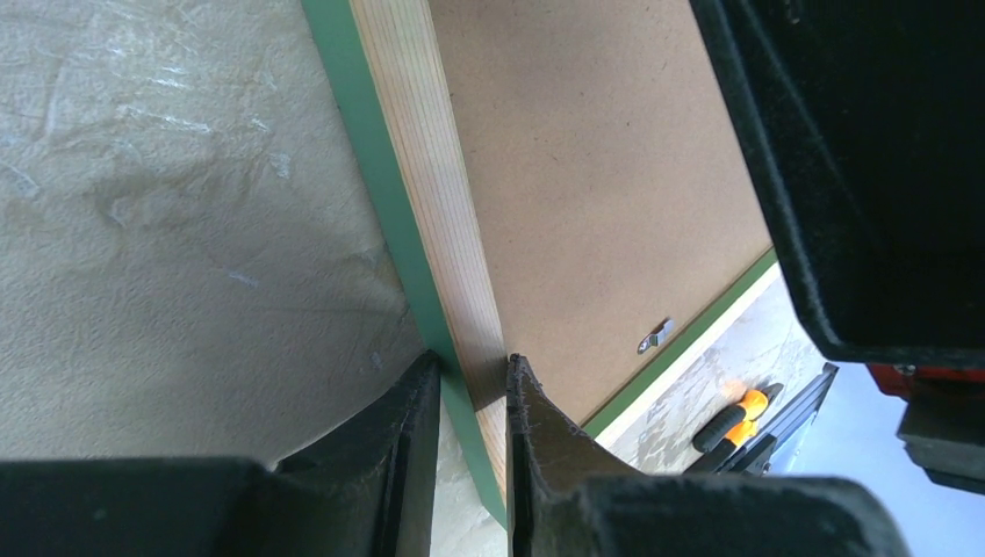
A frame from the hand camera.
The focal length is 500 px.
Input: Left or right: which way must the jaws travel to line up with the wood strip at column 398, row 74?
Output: left
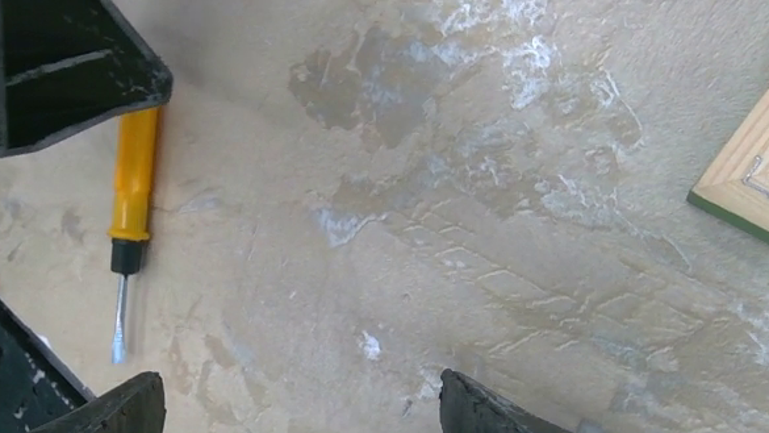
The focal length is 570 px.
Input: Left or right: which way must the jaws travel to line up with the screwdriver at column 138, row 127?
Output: left
